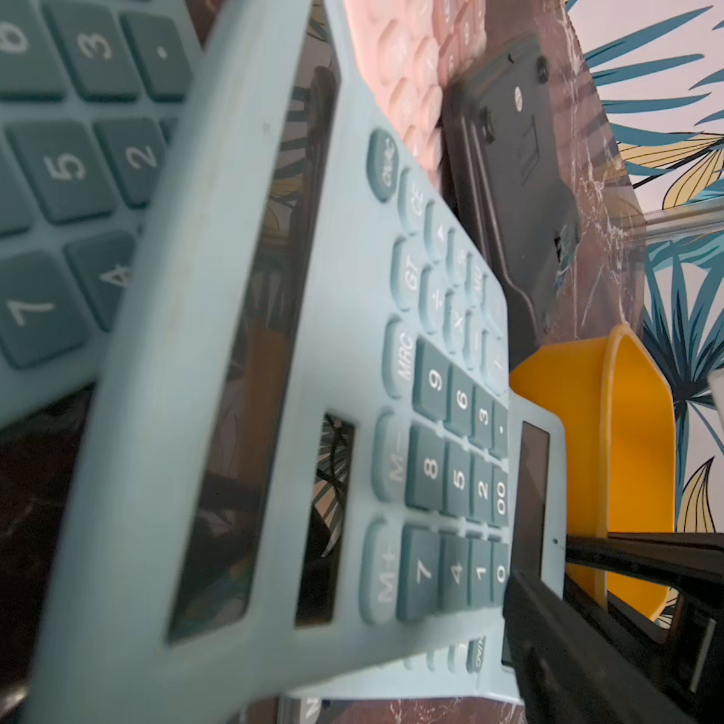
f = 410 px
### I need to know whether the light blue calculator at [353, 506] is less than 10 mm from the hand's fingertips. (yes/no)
No

